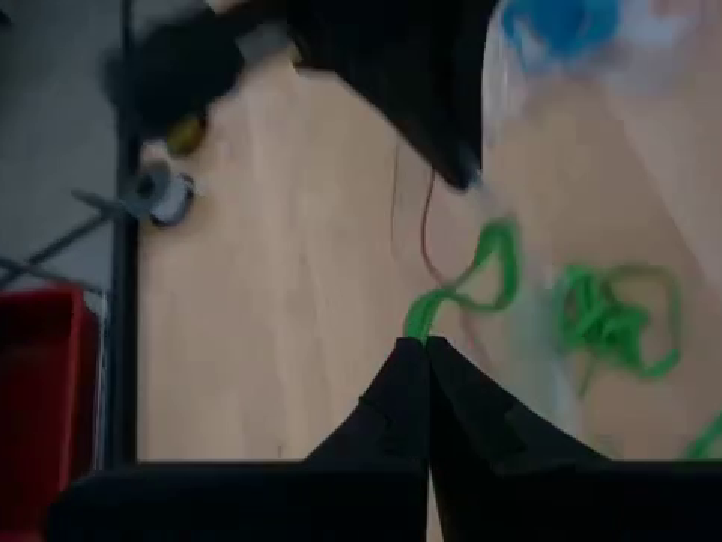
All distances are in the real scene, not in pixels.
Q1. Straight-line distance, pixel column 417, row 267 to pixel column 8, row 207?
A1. Roughly 106.3 inches.

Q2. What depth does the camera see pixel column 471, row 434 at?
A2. It's roughly 2.7 inches from the lens.

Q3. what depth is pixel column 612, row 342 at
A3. Estimated at 10.9 inches.

